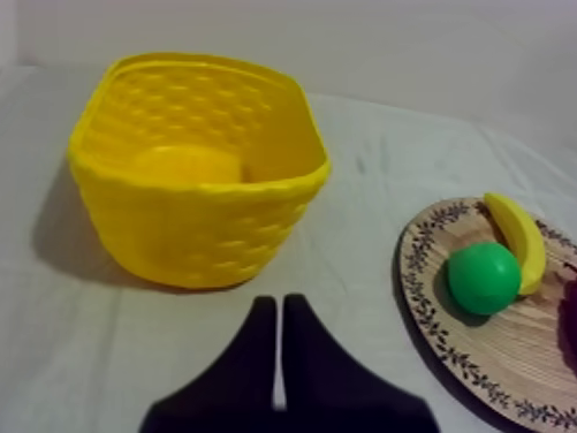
depth from camera for the point at (490, 408)
0.301 m

Depth ordering question: the point at (447, 261) in front of the point at (143, 320) relative to the camera?
no

Out of the point at (120, 51) and the point at (190, 181), which one is the farther away?
the point at (120, 51)

